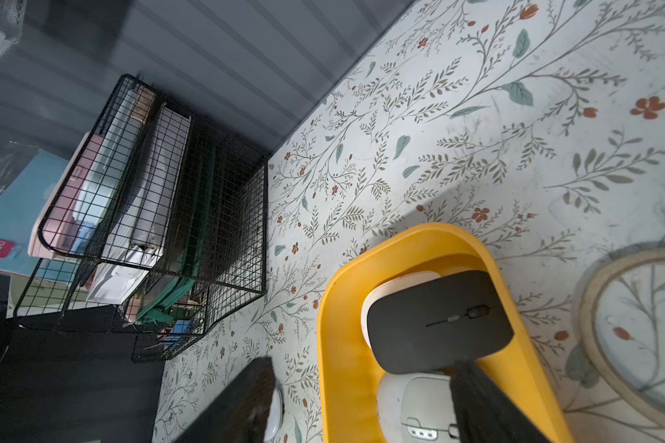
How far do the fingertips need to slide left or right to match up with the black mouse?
right 55 mm
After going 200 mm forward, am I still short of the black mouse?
no
